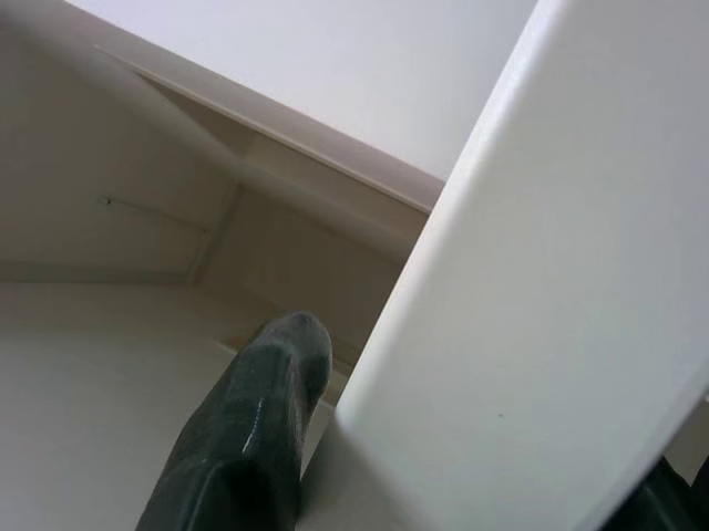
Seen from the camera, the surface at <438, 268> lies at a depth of 6.2cm.
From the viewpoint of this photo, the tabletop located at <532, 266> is 5.9cm away.
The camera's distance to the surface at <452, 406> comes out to 6.2cm.
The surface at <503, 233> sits 6.0cm from the camera.
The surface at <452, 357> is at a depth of 6.2cm.
